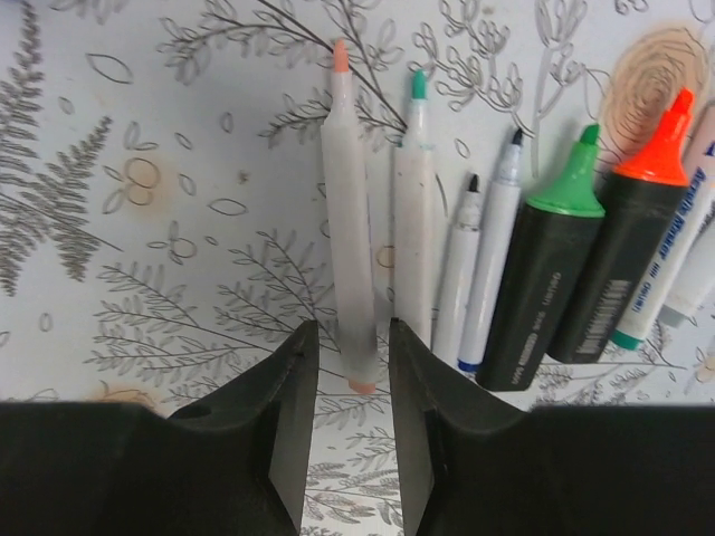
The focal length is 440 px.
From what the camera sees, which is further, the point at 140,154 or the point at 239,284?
the point at 239,284

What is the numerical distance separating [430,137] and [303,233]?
0.049 meters

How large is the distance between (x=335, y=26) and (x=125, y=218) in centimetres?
8.0

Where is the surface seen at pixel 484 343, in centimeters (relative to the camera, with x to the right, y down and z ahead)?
(4.6, 2.6, 16.0)

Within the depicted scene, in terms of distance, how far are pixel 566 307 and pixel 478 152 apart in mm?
68

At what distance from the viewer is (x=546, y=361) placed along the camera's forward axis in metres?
0.182

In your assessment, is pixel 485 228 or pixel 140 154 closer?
pixel 140 154

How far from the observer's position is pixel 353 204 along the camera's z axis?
0.133 meters

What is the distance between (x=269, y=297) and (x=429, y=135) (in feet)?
0.236

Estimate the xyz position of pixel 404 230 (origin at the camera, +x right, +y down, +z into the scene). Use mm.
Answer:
(15, -14, 143)

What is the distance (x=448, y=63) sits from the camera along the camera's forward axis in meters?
0.126

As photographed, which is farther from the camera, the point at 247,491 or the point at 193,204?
the point at 193,204

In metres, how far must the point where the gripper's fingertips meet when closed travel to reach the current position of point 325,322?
0.011

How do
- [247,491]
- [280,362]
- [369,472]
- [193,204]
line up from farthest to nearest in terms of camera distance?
[369,472] → [193,204] → [280,362] → [247,491]

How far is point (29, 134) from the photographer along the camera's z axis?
4.43 inches

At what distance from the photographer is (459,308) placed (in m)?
0.152

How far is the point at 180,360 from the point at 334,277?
2.34 inches

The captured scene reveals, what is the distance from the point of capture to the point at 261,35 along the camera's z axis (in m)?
0.114

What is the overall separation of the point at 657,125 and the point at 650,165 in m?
0.020

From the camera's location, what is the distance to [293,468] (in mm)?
90

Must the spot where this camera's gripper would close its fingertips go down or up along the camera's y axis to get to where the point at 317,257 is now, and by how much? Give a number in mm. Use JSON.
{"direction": "up", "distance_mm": 24}

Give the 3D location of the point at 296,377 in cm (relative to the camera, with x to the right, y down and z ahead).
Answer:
(-1.3, 2.3, 9.4)

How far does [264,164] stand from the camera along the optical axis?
0.418 feet

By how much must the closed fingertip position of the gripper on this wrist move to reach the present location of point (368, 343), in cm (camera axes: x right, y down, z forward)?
(0.5, 0.6, 0.7)

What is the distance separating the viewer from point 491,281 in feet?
0.488

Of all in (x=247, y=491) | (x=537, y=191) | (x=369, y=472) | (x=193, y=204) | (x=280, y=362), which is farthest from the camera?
(x=369, y=472)

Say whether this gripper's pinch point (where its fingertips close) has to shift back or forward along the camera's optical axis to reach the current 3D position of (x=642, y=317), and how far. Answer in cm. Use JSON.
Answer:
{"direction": "forward", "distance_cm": 1.8}
